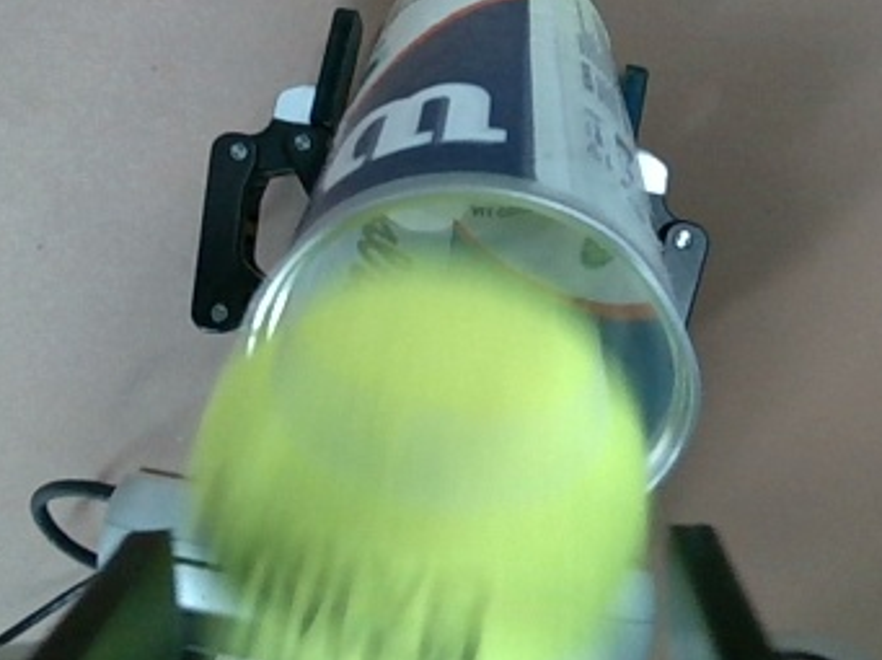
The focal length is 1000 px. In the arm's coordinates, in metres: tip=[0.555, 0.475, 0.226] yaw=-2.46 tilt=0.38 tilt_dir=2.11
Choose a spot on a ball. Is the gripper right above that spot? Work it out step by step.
Ball: pixel (433, 474)
Where the gripper would land: (421, 557)
Error right in the picture ≈ 0.003 m
Error up in the picture ≈ 0.028 m
Picture right, in the arm's axes = (cos(yaw), sin(yaw)) = (cos(-2.46), sin(-2.46)) = (-0.777, -0.630)
Picture up, in the arm's axes = (-sin(yaw), cos(yaw)) = (0.630, -0.777)
Move = error right × picture right + error up × picture up = 0.003 × (-0.777, -0.630) + 0.028 × (0.630, -0.777) = (0.015, -0.024) m
Target = tip + move = (0.555, 0.475) + (0.015, -0.024) = (0.570, 0.451) m
Length of the move = √(0.015² + (-0.024)²) = 0.028 m
Lined up (within 0.02 m)? 0.028 ≥ 0.02, so no
